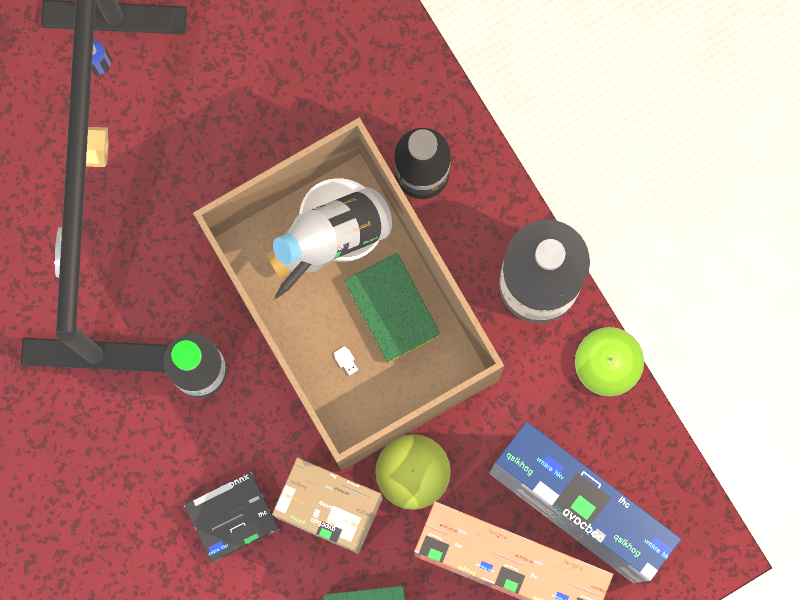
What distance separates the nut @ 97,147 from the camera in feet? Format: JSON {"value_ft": 11.5}
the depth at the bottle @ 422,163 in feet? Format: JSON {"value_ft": 11.7}
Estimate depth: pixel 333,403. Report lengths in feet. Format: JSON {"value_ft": 12.2}
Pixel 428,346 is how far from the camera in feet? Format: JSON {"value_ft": 12.2}
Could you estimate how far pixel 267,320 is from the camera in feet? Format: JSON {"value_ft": 12.2}
